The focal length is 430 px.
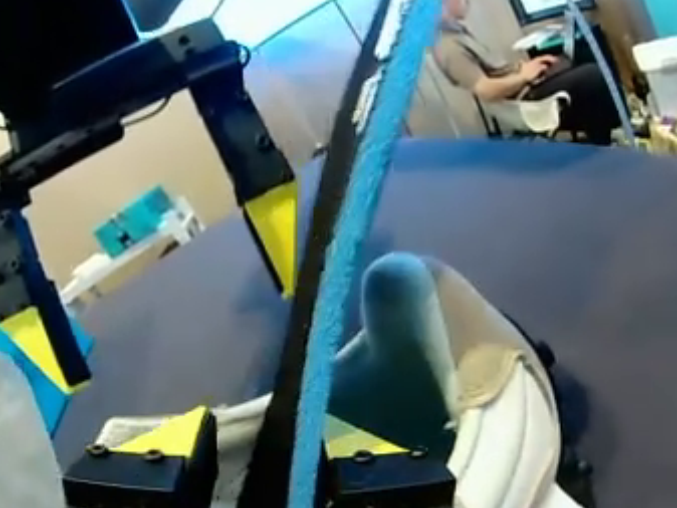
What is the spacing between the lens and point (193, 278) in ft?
2.07

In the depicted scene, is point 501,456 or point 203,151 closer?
point 501,456

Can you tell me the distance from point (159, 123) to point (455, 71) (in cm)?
154.1

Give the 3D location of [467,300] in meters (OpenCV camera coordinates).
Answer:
(0.033, 0.011, 0.104)

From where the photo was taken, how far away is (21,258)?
0.423ft

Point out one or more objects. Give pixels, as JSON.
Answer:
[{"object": "insole", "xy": [358, 179]}]

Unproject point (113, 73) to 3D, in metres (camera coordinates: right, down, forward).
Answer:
(-0.084, -0.070, 0.136)

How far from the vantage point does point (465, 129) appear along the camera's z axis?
84.16 inches

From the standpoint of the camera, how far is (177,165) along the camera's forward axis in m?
2.19

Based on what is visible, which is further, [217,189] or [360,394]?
[217,189]

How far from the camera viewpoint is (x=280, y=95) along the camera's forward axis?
2047 millimetres

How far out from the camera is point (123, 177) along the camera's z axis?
7.099 feet

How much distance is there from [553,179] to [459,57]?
155.5cm

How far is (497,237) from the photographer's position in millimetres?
325

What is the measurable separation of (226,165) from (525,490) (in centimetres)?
13.7

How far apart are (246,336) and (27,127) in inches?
11.36

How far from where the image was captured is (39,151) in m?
0.14

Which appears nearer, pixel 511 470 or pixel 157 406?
pixel 511 470
